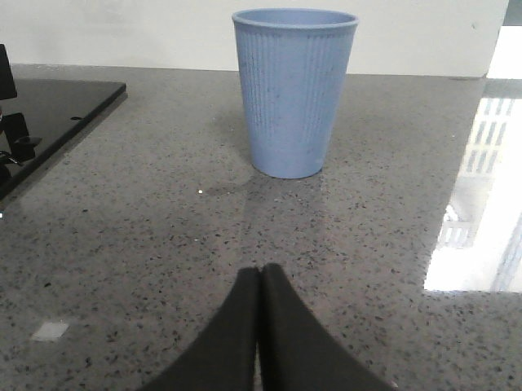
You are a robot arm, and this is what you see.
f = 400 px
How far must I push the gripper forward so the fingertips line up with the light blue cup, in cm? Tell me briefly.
I'd say 14.4 cm.
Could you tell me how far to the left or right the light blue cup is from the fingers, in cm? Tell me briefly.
Probably 1.8 cm to the right.
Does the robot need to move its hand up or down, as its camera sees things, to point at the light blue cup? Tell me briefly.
Shift up, then it points at the light blue cup.
